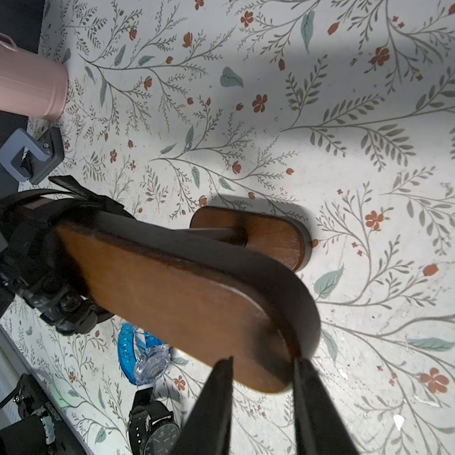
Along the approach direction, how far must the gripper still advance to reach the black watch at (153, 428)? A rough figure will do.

Roughly 5 in

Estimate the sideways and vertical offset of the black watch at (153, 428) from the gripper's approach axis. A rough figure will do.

Left by 5 in and down by 9 in

